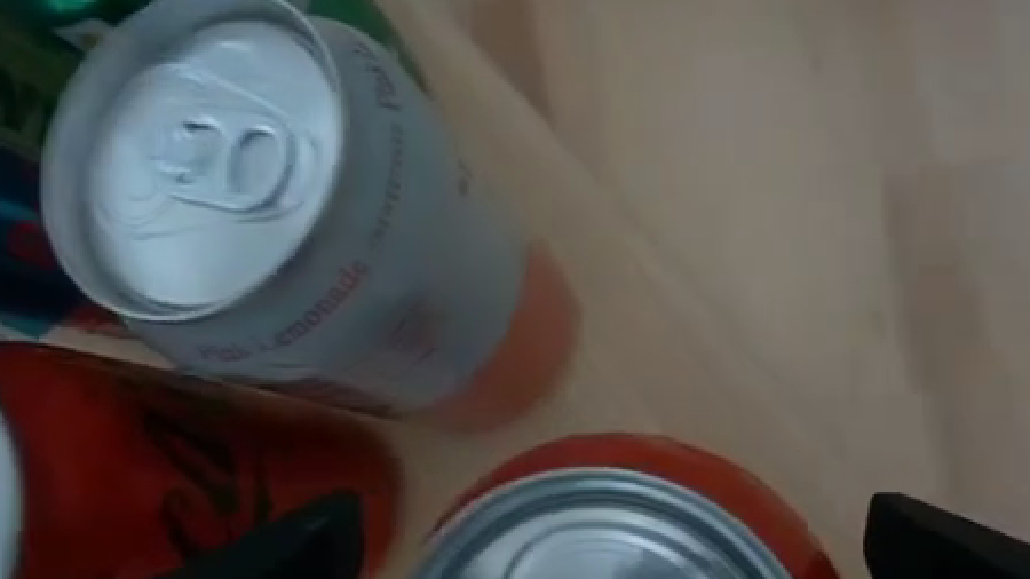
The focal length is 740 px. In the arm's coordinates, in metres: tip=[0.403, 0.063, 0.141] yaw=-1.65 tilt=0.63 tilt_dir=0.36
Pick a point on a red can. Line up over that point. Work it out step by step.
Red can: at (44, 470)
Going straight down, the gripper lands at: (720, 545)
Gap right in the picture ≈ -0.088 m
Gap up in the picture ≈ 0.010 m
Picture right, in the arm's axes = (cos(yaw), sin(yaw)) = (cos(-1.65), sin(-1.65)) = (-0.079, -0.997)
Picture up, in the arm's axes = (-sin(yaw), cos(yaw)) = (0.997, -0.079)
Move = gap right × picture right + gap up × picture up = -0.088 × (-0.079, -0.997) + 0.010 × (0.997, -0.079) = (0.017, 0.087) m
Target = tip + move = (0.403, 0.063) + (0.017, 0.087) = (0.420, 0.150) m
Length of the move = √(0.017² + 0.087²) = 0.089 m
Lined up before the move (within 0.02 m)? 0.089 ≥ 0.02, so no
